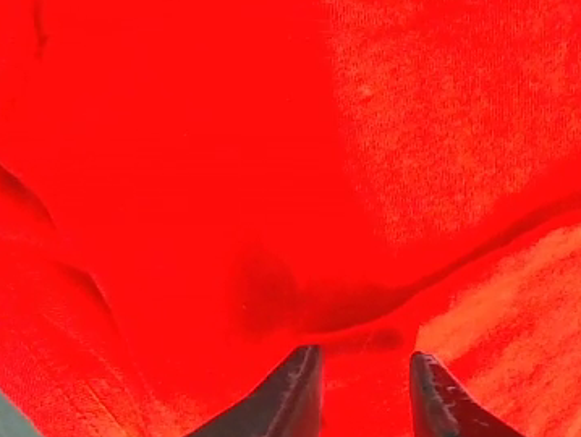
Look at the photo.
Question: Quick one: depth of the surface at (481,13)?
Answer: Approx. 135 millimetres

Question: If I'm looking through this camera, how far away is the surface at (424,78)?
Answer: Approx. 140 millimetres

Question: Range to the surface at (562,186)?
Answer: Approx. 149 millimetres

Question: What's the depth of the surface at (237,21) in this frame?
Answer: Approx. 132 millimetres

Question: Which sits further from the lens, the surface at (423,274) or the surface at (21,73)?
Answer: The surface at (423,274)

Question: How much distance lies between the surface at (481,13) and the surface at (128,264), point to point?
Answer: Approx. 95 millimetres

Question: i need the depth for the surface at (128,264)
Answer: Approx. 148 millimetres

